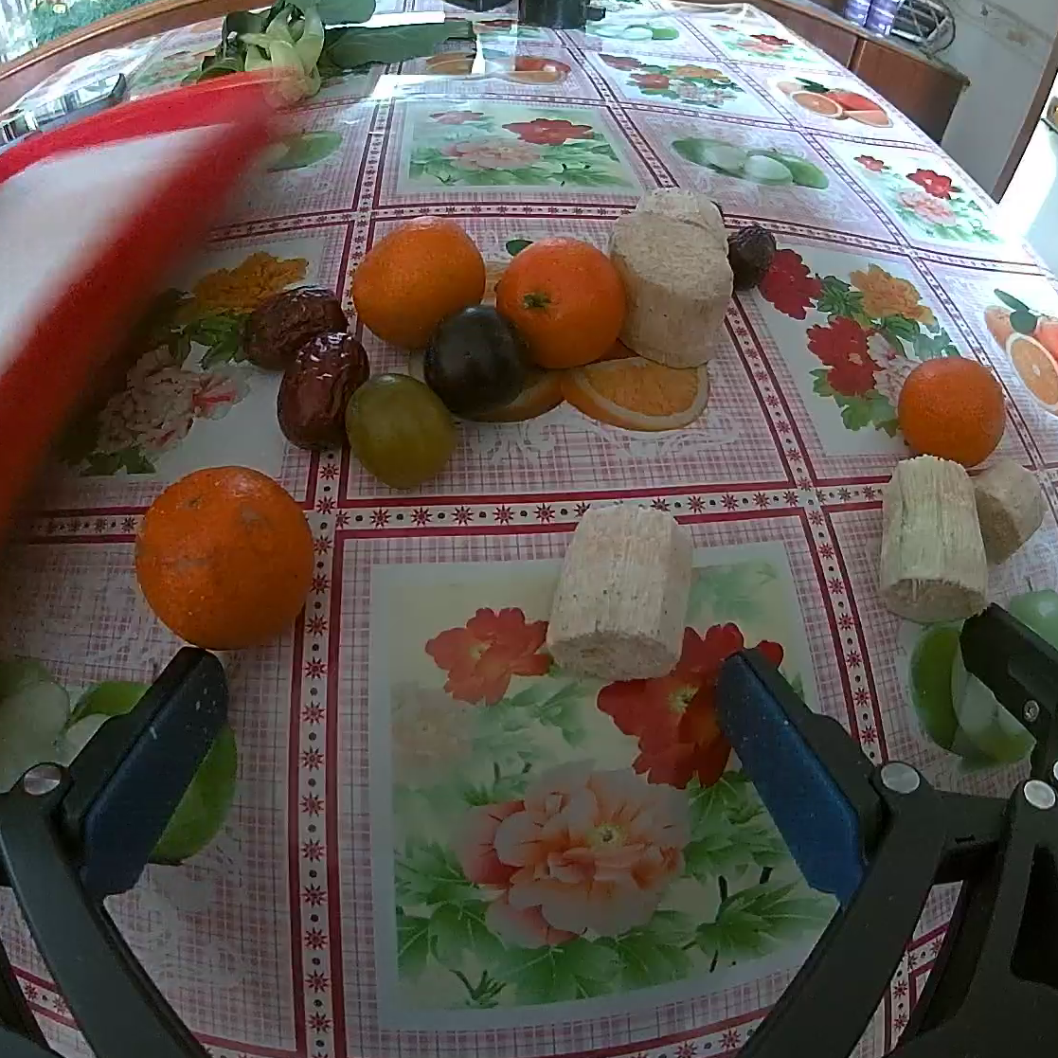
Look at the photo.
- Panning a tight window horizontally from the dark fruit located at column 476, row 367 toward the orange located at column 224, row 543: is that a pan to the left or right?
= left
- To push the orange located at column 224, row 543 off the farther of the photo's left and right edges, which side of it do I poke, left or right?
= left
